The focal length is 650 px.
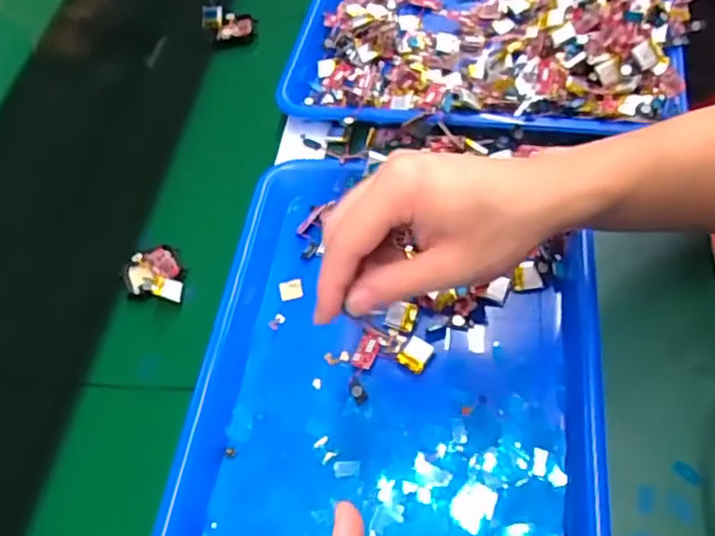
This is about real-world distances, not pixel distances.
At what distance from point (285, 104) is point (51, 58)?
1.022 metres

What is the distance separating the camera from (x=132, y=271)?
508mm

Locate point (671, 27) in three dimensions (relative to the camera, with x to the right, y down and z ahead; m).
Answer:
(0.259, -0.197, 0.520)

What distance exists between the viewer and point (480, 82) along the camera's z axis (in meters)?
0.544

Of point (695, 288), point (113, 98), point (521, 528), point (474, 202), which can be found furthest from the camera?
point (113, 98)

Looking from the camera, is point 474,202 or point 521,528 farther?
point 521,528

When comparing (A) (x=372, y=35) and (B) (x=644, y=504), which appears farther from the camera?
(A) (x=372, y=35)

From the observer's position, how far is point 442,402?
16.06 inches

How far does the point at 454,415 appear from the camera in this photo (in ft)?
1.321

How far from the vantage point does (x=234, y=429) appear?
0.419 metres

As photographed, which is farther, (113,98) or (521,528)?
(113,98)

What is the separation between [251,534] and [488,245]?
22.2cm

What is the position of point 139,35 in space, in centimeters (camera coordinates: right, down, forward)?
(-44.9, -48.3, 139.4)

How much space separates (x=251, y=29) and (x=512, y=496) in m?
0.504

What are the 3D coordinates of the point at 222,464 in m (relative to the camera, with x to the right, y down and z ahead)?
(-0.083, 0.124, 0.407)

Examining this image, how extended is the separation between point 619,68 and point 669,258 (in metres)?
0.161

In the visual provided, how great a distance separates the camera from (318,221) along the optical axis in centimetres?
49.5

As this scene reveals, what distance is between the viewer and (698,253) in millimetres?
439

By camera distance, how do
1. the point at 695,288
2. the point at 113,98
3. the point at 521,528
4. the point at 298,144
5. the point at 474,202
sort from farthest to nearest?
the point at 113,98 → the point at 298,144 → the point at 695,288 → the point at 521,528 → the point at 474,202

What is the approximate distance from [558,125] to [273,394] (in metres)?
0.293

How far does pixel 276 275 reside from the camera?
482 millimetres

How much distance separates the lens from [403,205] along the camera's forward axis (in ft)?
0.984

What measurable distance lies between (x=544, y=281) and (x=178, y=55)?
1.248 m
